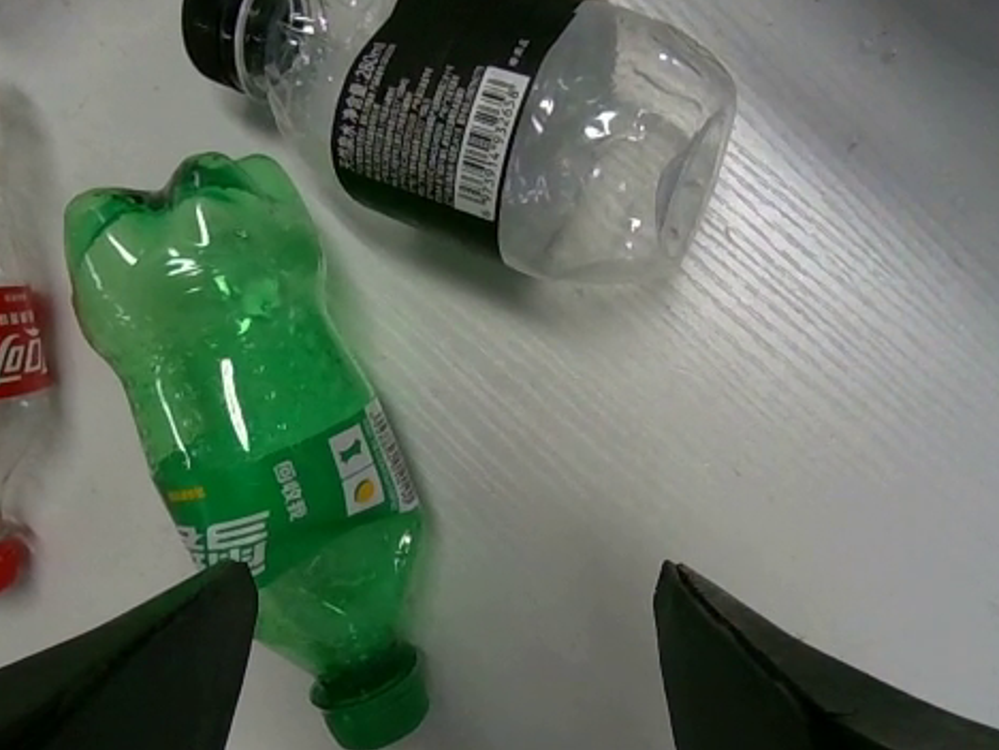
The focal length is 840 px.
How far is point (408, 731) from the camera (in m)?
0.24
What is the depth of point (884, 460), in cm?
22.5
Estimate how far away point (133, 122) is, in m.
0.25
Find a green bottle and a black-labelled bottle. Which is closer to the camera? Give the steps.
Green bottle: at (282, 477), depth ≈ 19.7 cm
Black-labelled bottle: at (485, 103), depth ≈ 17.1 cm
Comparison: 17.1 < 19.7
Answer: black-labelled bottle
